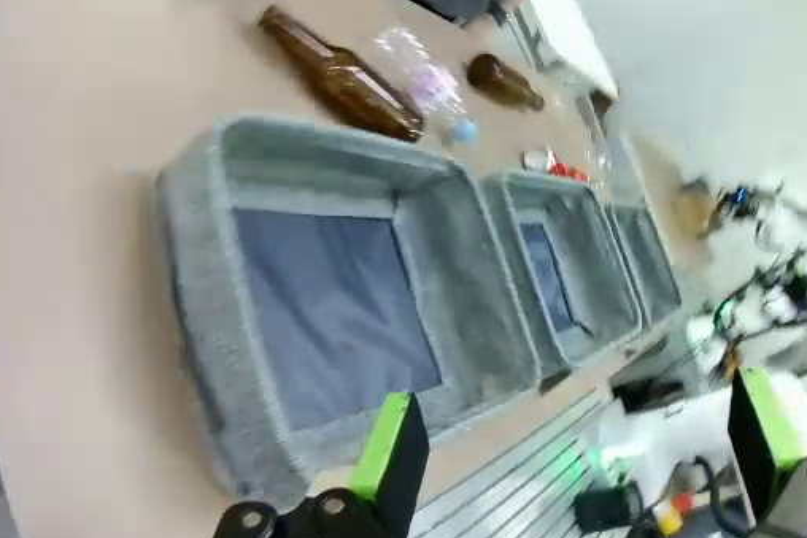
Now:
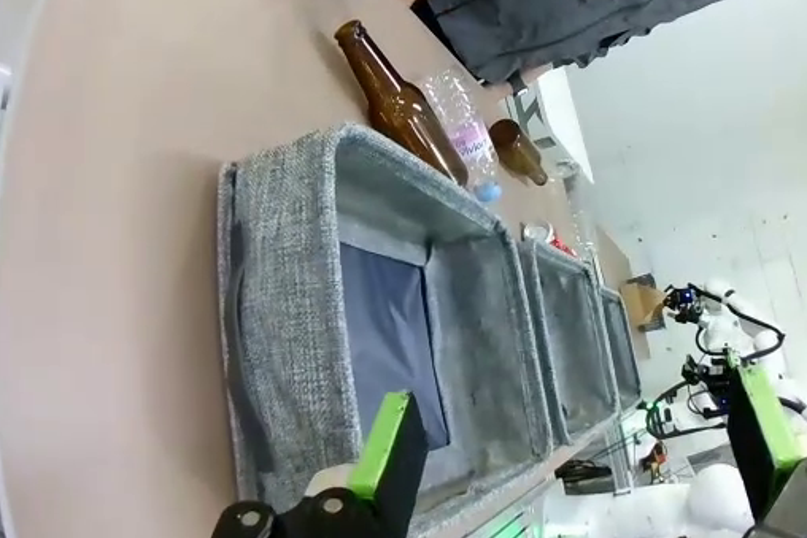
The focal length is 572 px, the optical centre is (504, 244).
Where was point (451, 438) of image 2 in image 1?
[443, 377]
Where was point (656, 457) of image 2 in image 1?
[731, 362]
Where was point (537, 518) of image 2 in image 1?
[592, 443]
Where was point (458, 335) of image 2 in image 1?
[438, 278]
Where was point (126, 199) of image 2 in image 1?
[67, 225]
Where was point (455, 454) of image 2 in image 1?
[447, 393]
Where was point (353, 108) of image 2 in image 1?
[291, 84]
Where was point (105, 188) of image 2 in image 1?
[47, 221]
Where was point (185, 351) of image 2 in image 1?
[140, 342]
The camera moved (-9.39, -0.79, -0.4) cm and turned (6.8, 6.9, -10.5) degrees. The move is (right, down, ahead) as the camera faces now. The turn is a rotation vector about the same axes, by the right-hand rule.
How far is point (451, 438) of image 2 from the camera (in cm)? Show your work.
Match in image 1: (443, 377)
Lens distortion: too large to triangulate
Depth by eye ≈ 47.6 cm
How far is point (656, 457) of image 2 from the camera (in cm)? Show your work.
Match in image 1: (731, 362)
Lens distortion: too large to triangulate
Depth by eye ≈ 237.4 cm
